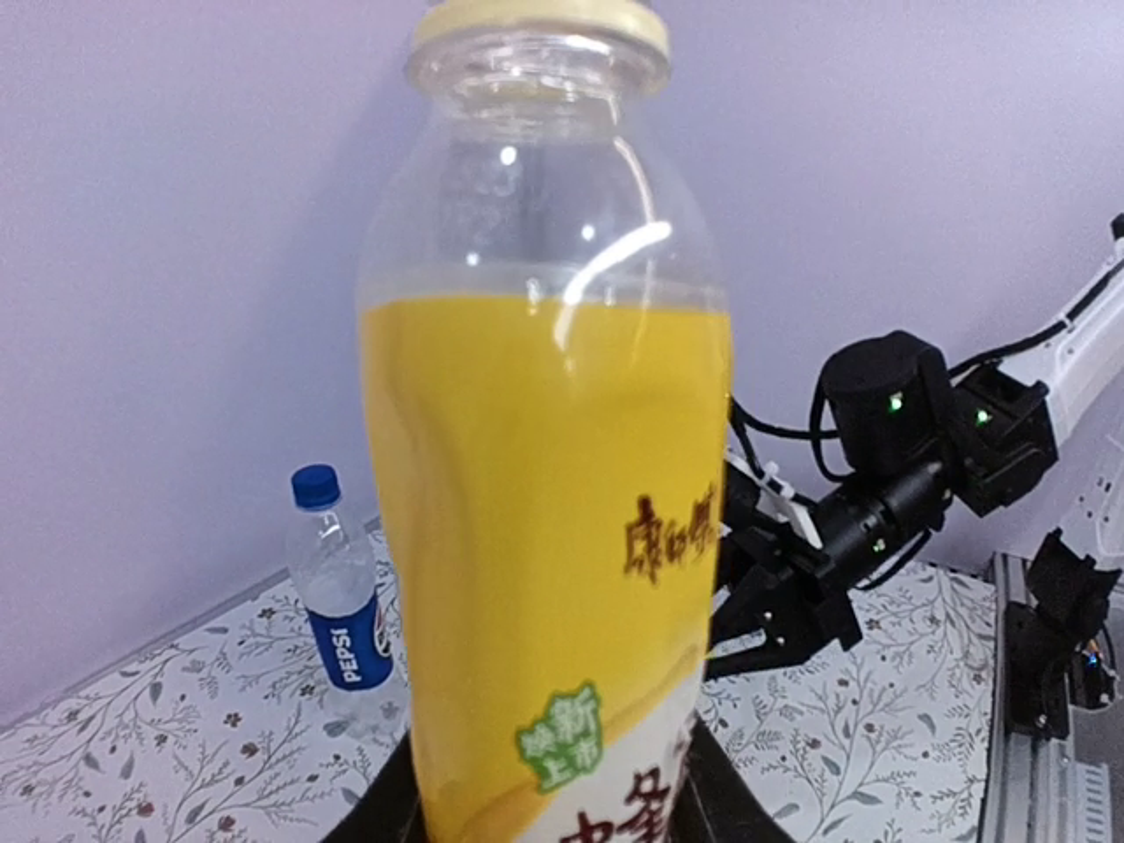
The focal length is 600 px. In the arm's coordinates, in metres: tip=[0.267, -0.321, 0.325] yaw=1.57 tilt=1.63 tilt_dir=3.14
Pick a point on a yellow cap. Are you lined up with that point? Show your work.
Yellow cap: pixel (645, 30)
Where the gripper would land if lowered vertically: (558, 717)
Gap right in the image ~ 0.008 m
Gap up in the image ~ 0.003 m
Image right, in the arm's axes = (cos(yaw), sin(yaw)) = (cos(1.57), sin(1.57)) = (0.001, 1.000)
Image up, in the arm's axes = (-sin(yaw), cos(yaw)) = (-1.000, 0.001)
Move = gap right * image right + gap up * image up = 0.008 * (0.001, 1.000) + 0.003 * (-1.000, 0.001) = (-0.003, 0.008) m
Target = tip + move = (0.267, -0.321) + (-0.003, 0.008) = (0.264, -0.313) m
Length of the move = sqrt((-0.003)**2 + 0.008**2) = 0.009 m
Lined up (within 0.02 m)? 0.009 < 0.02, so yes
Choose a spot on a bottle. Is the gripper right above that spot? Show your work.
Bottle: pixel (545, 320)
Where the gripper would land if lowered vertically: (558, 717)
Gap right in the image ~ -0.002 m
Gap up in the image ~ -0.022 m (as if seen from straight overhead; perspective puts the point's pixel above the landing spot)
Image right, in the arm's axes = (cos(yaw), sin(yaw)) = (cos(1.57), sin(1.57)) = (0.001, 1.000)
Image up, in the arm's axes = (-sin(yaw), cos(yaw)) = (-1.000, 0.001)
Move = gap right * image right + gap up * image up = -0.002 * (0.001, 1.000) + (-0.022) * (-1.000, 0.001) = (0.022, -0.002) m
Target = tip + move = (0.267, -0.321) + (0.022, -0.002) = (0.289, -0.323) m
Length of the move = sqrt(0.022**2 + (-0.002)**2) = 0.022 m
Lined up (within 0.02 m)? 0.022 >= 0.02, so no
